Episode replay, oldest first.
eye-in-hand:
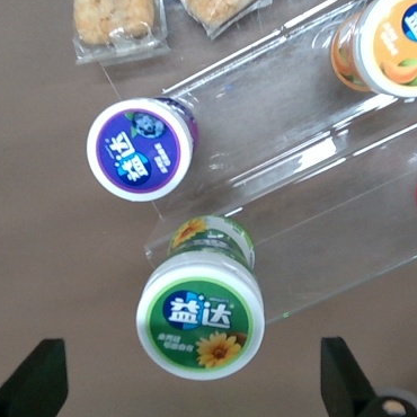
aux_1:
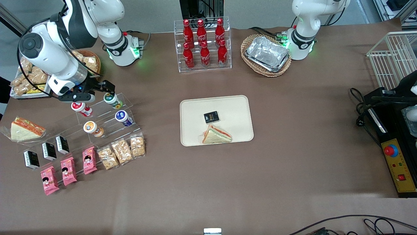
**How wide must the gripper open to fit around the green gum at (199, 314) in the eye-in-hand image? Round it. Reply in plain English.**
The real width of the green gum at (199, 314) in the eye-in-hand image is roughly 5 centimeters.

